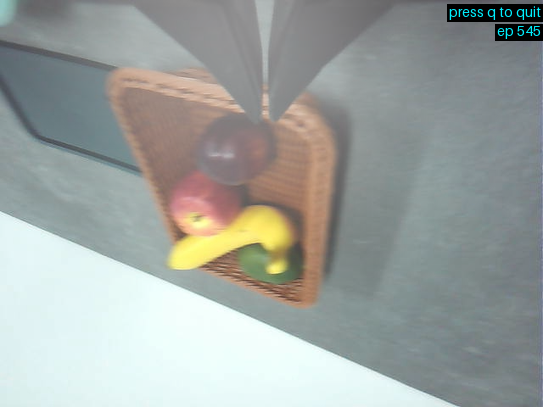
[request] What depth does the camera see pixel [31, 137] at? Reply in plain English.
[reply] 583 millimeters from the camera.
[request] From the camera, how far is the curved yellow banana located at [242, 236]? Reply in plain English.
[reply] It's 416 millimeters away.
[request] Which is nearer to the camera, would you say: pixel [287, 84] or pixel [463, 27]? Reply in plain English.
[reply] Pixel [287, 84], it seems.
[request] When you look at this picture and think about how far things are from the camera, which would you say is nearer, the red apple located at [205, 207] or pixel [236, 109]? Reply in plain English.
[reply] Pixel [236, 109] is nearer.
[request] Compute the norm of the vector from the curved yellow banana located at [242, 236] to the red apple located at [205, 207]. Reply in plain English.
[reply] Approximately 63 millimeters.
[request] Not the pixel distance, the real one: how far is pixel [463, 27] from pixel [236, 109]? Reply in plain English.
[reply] The distance is about 148 millimeters.
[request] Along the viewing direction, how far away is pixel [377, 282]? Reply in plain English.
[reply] The camera is 468 millimeters from pixel [377, 282].
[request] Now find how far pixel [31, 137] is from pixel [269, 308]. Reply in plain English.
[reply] ~466 millimeters
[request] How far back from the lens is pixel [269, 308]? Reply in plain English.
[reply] About 677 millimeters.
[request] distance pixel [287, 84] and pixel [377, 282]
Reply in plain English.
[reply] Approximately 414 millimeters.
